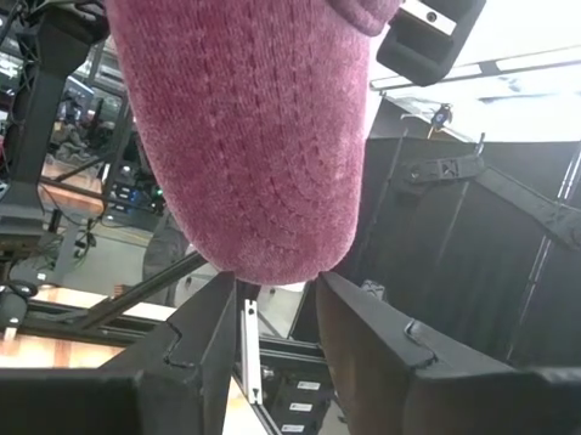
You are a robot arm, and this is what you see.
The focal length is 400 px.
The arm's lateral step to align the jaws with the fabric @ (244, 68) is 10 millimetres left.
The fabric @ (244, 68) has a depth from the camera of 86 millimetres.
